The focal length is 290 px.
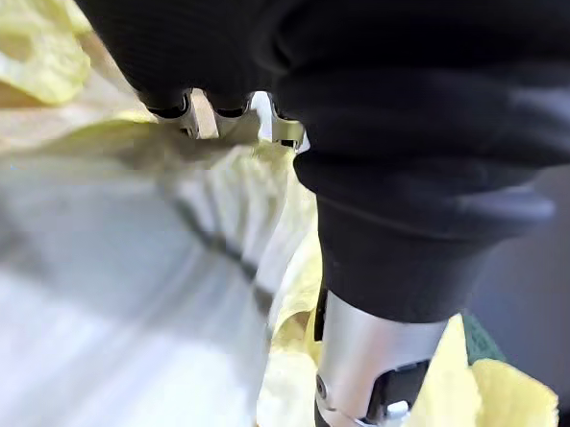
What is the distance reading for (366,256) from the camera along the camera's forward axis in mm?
68

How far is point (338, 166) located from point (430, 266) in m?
0.031

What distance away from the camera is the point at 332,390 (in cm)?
8.5

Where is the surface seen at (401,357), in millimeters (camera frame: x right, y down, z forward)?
(31, 39, 76)

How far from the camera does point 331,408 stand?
0.085m

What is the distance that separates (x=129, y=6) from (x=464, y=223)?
89 mm

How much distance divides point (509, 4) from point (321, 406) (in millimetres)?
105

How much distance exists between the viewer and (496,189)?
0.193 feet

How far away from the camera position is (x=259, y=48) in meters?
0.070

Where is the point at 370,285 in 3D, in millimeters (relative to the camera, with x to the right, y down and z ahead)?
(21, 18, 71)

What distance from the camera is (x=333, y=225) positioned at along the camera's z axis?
7.2 cm

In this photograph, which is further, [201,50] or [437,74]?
[201,50]

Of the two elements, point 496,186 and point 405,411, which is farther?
point 405,411

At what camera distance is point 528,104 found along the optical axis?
5.2 centimetres

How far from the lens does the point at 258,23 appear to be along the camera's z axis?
2.53 inches

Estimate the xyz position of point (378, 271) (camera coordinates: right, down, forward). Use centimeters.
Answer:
(2.2, 1.4, 6.8)

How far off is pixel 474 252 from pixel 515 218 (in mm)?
11

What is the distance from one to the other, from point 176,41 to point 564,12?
0.081 m

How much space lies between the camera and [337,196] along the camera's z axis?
65mm

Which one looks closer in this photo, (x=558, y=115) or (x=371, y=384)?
(x=558, y=115)

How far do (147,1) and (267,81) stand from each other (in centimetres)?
3.1
